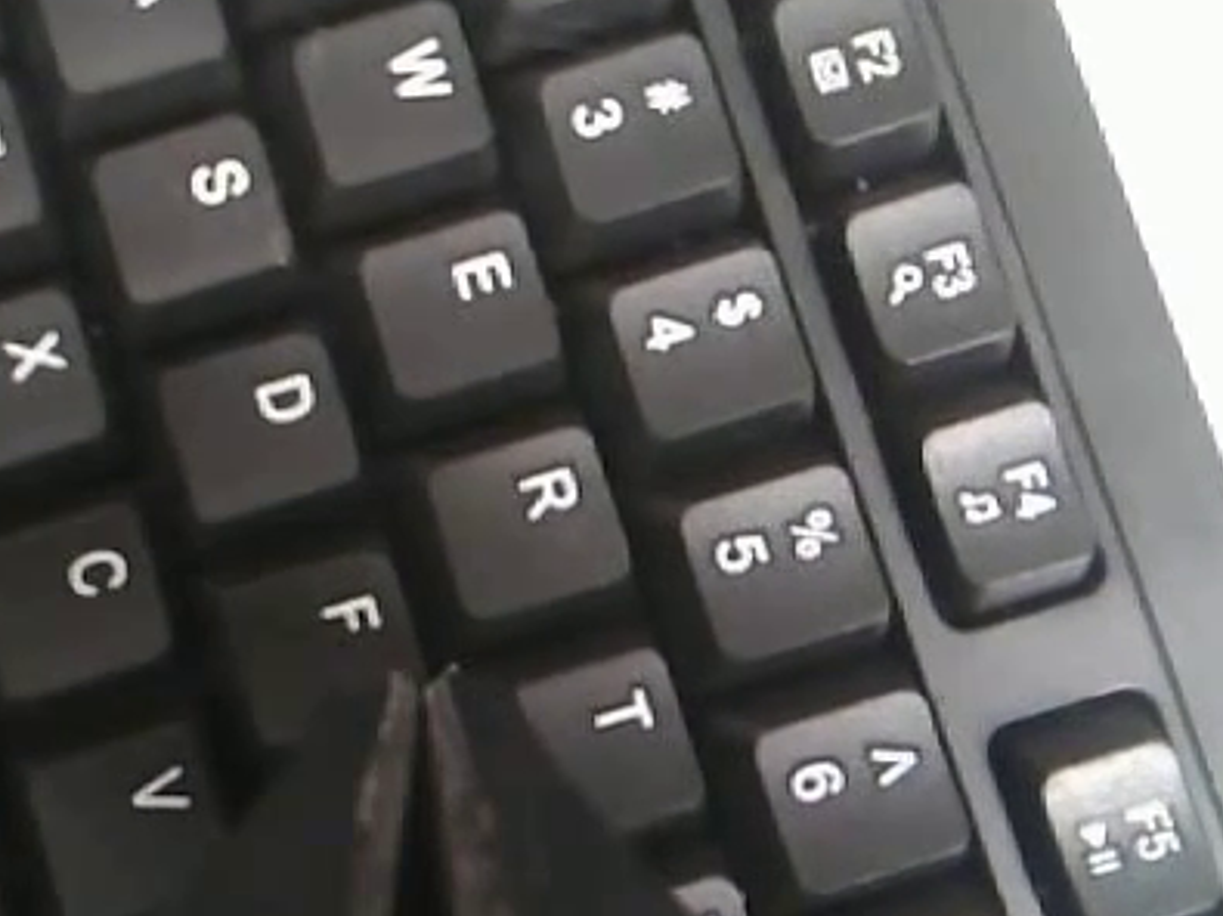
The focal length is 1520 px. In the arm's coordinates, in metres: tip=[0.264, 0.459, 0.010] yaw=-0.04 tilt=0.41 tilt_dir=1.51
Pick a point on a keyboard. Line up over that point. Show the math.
Keyboard: pixel (116, 258)
Spot straight below the gripper: (418, 854)
Gap right in the picture ≈ -0.026 m
Gap up in the picture ≈ 0.049 m
Picture right, in the arm's axes = (cos(yaw), sin(yaw)) = (cos(-0.04), sin(-0.04)) = (0.999, -0.040)
Picture up, in the arm's axes = (-sin(yaw), cos(yaw)) = (0.040, 0.999)
Move = gap right * picture right + gap up * picture up = -0.026 * (0.999, -0.040) + 0.049 * (0.040, 0.999) = (-0.024, 0.050) m
New position = tip + move = (0.264, 0.459) + (-0.024, 0.050) = (0.240, 0.509) m
Distance to move = sqrt((-0.024)^2 + 0.050^2) = 0.055 m
Lined up before the move (within 0.02 m)? 0.055 >= 0.02, so no
